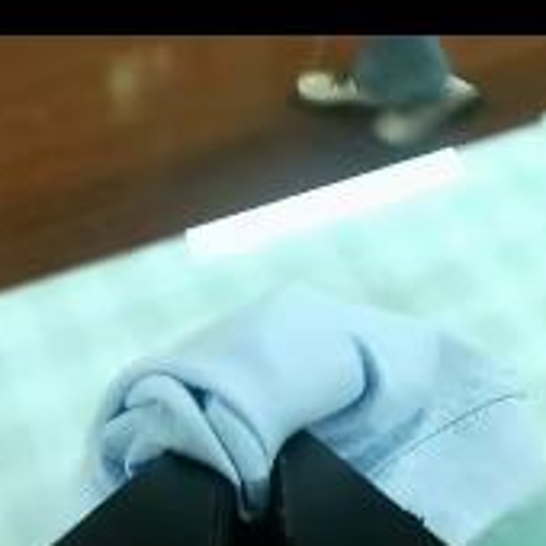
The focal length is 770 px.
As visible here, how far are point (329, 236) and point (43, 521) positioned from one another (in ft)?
1.284

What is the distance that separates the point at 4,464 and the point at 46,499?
48mm

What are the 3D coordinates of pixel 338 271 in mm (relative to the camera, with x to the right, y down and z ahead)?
(66, -1, 776)

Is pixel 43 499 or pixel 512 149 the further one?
pixel 512 149

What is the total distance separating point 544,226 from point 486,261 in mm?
90

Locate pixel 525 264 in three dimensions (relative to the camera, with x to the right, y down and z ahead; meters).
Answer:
(0.263, -0.008, 0.810)

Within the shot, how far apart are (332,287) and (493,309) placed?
16.3 cm

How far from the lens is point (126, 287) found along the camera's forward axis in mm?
736

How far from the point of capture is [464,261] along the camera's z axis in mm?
802

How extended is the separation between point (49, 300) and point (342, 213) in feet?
1.022

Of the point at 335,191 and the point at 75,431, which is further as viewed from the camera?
the point at 335,191

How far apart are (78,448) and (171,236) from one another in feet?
0.800

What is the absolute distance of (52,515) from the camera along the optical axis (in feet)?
1.981

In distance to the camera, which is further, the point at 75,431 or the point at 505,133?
the point at 505,133

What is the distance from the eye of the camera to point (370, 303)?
75.9 centimetres

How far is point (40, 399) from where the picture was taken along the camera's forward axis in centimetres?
66.0

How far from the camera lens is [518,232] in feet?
2.733

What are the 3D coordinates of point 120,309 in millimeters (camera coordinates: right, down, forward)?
(-143, 35, 721)

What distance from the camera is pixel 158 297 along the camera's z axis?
73.4 centimetres

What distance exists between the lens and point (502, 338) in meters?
0.755

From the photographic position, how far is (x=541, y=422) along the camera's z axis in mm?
708
